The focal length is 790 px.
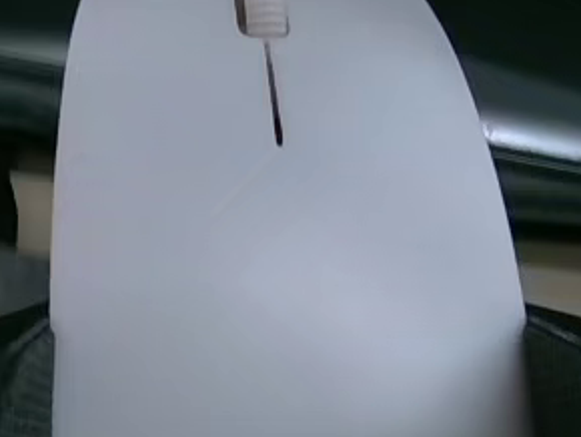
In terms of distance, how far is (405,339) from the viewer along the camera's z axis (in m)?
0.09

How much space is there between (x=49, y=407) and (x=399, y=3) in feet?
0.24

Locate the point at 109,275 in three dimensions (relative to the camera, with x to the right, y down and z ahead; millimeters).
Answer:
(-21, 7, 89)

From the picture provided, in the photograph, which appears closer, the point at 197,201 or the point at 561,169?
the point at 197,201

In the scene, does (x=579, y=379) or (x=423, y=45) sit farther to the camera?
(x=423, y=45)

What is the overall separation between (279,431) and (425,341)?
19 mm

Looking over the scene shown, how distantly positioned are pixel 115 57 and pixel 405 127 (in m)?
0.04

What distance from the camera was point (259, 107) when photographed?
101 millimetres

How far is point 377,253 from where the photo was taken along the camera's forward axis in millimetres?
93

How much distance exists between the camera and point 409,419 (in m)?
0.09

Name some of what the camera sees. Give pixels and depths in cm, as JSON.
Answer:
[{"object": "mouse", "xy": [281, 287], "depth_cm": 8.9}]

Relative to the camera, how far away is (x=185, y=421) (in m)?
0.08

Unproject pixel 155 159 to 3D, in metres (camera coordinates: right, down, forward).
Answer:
(-0.017, -0.007, 0.097)

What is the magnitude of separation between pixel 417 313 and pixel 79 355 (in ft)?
0.12

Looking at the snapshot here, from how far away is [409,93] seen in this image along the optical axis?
0.346ft

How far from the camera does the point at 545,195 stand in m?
0.22

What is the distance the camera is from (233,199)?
0.09m

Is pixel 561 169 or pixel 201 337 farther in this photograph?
pixel 561 169
